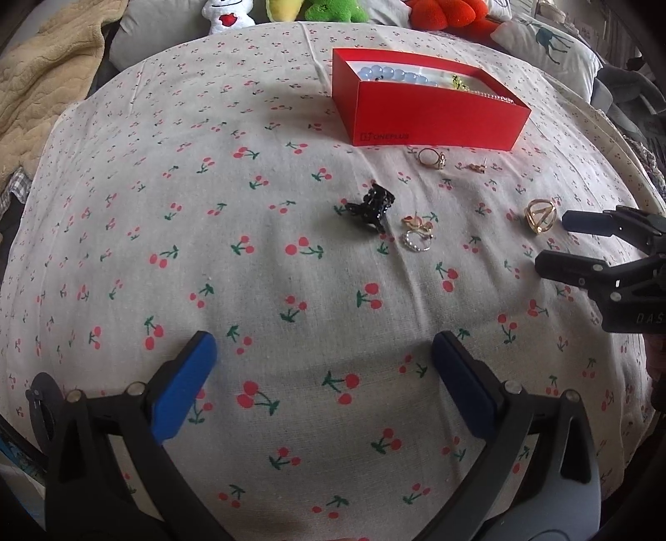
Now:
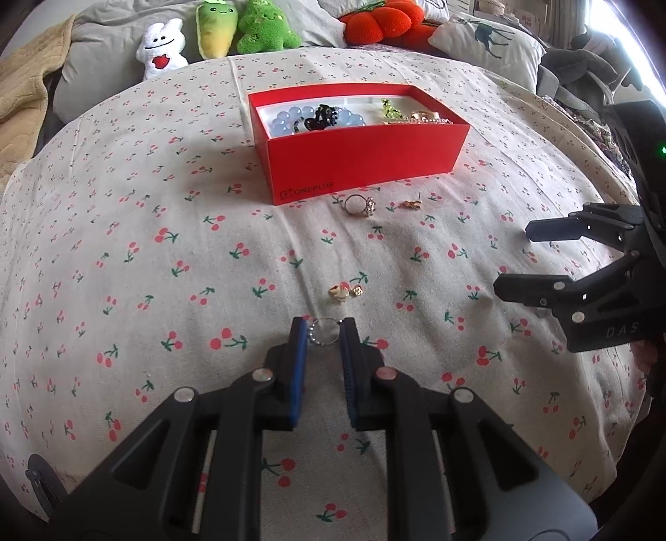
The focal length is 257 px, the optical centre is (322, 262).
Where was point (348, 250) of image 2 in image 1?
[421, 192]
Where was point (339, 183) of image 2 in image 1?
[414, 137]
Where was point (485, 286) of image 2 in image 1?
[537, 251]
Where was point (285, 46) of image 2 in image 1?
[353, 20]
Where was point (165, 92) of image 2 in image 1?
[237, 44]
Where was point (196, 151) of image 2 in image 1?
[273, 93]
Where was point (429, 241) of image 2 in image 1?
[491, 201]
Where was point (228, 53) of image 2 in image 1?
[296, 19]
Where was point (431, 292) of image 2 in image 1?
[493, 242]
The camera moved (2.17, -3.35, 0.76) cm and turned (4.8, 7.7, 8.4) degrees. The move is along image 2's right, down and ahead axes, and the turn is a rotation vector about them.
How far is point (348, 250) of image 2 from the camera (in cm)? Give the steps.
Match in image 1: (421, 192)
Lens distortion: too large to triangulate
Depth by eye: about 15.9 cm
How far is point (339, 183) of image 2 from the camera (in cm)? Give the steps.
Match in image 1: (414, 137)
Lens distortion: too large to triangulate
Depth by eye: about 18.8 cm
